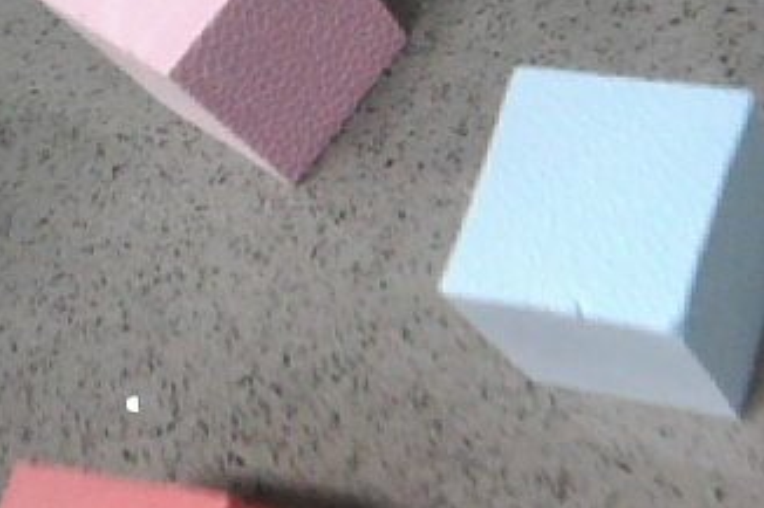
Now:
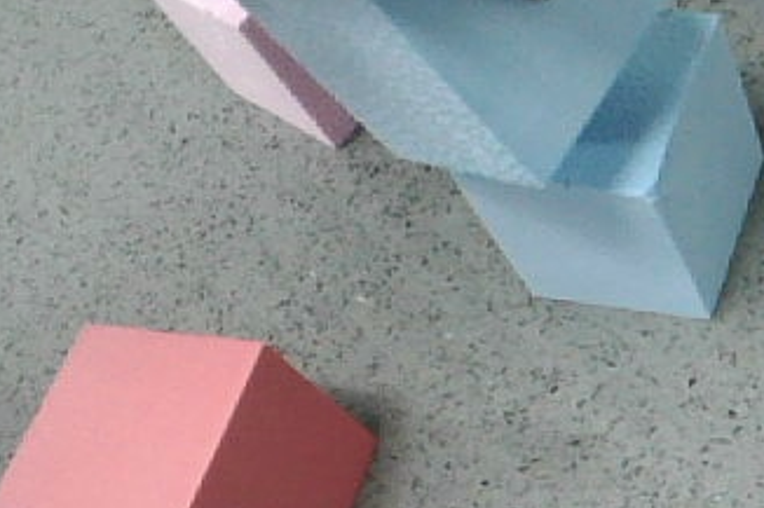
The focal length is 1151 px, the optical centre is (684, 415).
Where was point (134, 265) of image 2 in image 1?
[71, 325]
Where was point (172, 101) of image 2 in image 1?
[97, 117]
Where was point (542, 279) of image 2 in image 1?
[543, 371]
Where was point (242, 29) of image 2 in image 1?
[174, 76]
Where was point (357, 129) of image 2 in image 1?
[315, 161]
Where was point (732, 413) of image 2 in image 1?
out of view
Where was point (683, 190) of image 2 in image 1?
[710, 304]
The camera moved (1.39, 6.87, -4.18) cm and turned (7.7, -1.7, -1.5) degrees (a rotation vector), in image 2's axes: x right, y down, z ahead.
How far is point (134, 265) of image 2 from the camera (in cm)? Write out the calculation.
Same point in image 1: (71, 325)
Lens distortion: small
Corrected for the turn = (71, 325) rotated by (-7.7, 1.7, 1.5) degrees = (116, 465)
Disparity in y = 465 - 265 = 200 px
Pixels from centre = 465 - 415 = 50 px
Depth = (focal length × move down - pixels from centre × move ahead) / disparity = (1151 × 6.87 - 50 × (-4.18)) / 200 = (7907.37 - (-209)) / 200 = 8116.37 / 200 = 40.6 cm
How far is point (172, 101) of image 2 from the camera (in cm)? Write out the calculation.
Same point in image 1: (97, 117)
Lens distortion: small
Corrected for the turn = (97, 117) rotated by (-7.7, 1.7, 1.5) degrees = (159, 266)
Disparity in y = 266 - 101 = 165 px
Pixels from centre = 266 - 415 = -149 px
Depth = (focal length × move down - pixels from centre × move ahead) / disparity = (1151 × 6.87 - (-149) × (-4.18)) / 165 = (7907.37 - 622.82) / 165 = 7284.55 / 165 = 44.1 cm
